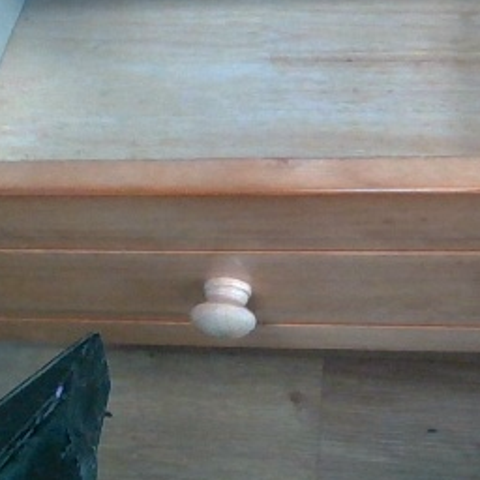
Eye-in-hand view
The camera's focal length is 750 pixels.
Query: Wider than 1 cm? I mean the small knob at x=222, y=317.
Result: yes
Query: Which is closer: the small knob at x=222, y=317, the drawer at x=377, y=96?
Result: the small knob
